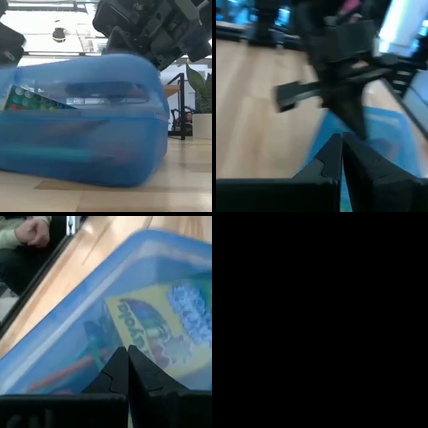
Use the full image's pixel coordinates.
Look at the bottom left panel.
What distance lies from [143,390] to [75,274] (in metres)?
0.264

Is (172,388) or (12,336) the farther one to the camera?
(12,336)

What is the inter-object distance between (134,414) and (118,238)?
31.5 cm

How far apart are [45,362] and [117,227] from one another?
297 millimetres

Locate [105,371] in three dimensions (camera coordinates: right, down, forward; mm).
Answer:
(0, 19, 73)

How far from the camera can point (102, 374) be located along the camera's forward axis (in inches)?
2.78

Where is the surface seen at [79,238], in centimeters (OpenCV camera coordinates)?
(-5.3, -16.4, 37.6)

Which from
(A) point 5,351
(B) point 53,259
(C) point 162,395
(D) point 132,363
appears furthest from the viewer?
(B) point 53,259

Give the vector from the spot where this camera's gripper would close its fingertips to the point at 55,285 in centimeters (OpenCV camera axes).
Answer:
(-8.9, -7.6, 18.8)

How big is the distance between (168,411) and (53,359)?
14.8 centimetres

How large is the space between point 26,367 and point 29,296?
0.490 ft

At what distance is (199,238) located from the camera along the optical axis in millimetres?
271

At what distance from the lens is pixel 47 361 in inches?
7.01

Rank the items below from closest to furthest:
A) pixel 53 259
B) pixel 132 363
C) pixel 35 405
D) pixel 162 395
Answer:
pixel 35 405 < pixel 162 395 < pixel 132 363 < pixel 53 259

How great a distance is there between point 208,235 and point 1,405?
32.0 cm

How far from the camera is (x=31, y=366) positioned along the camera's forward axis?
6.96 inches

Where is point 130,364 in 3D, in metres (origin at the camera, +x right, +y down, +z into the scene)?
(0.011, 0.019, 0.083)

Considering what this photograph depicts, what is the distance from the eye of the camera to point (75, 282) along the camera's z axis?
0.285 meters

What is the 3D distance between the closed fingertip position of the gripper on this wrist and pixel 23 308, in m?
0.219

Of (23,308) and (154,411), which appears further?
(23,308)

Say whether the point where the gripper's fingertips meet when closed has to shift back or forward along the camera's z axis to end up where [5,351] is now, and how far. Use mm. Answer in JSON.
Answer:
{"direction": "forward", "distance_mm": 125}

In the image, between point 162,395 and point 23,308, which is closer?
point 162,395

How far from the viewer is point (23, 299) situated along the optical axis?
29.1 cm

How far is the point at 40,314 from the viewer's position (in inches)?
10.25

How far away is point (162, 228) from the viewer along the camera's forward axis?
314 millimetres

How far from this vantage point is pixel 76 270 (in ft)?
1.008
